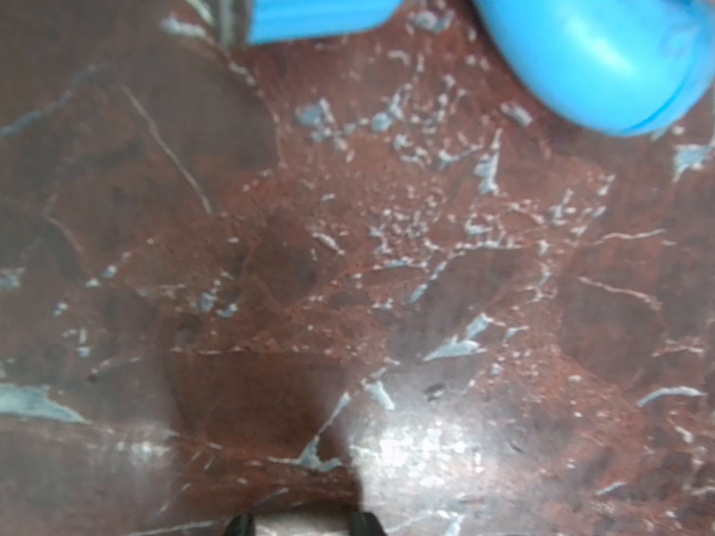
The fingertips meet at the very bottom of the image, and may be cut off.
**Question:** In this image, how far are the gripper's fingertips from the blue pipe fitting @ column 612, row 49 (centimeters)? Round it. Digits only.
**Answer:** 11

